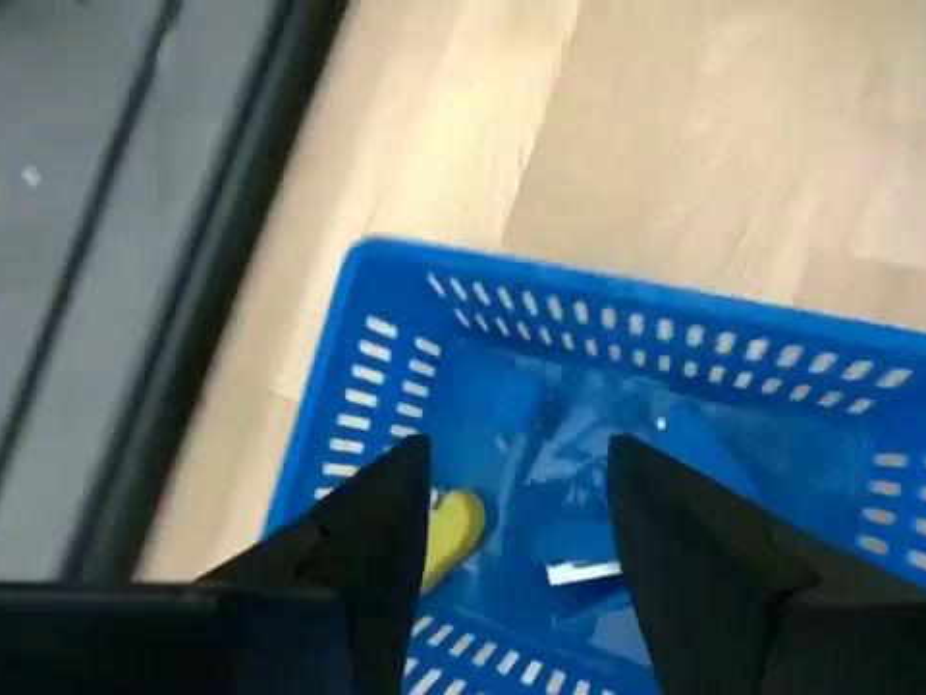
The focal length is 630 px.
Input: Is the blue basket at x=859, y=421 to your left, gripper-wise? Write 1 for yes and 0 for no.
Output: 0
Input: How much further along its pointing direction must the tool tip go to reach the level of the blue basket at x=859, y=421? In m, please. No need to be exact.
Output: 0.05 m.
